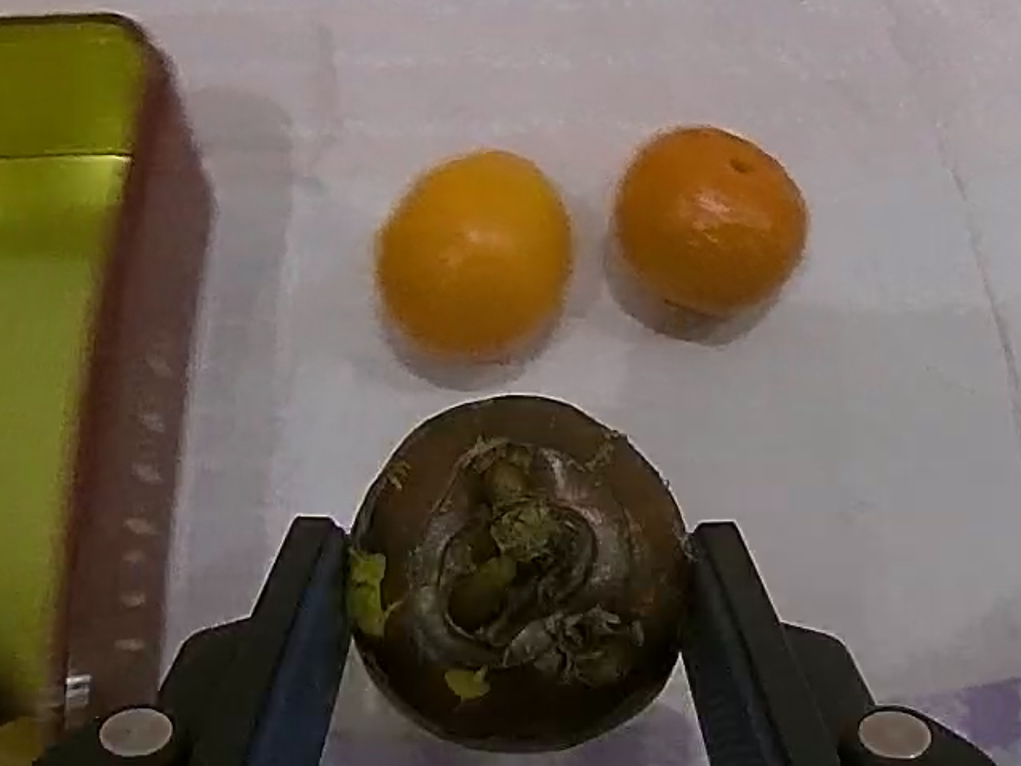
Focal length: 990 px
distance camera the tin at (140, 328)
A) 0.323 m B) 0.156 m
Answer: B
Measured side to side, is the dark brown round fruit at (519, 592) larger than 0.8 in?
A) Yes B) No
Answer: A
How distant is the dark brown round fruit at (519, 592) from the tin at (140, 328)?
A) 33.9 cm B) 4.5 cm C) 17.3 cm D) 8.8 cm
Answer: D
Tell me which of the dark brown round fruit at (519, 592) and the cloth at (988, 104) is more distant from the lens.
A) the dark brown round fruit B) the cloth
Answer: B
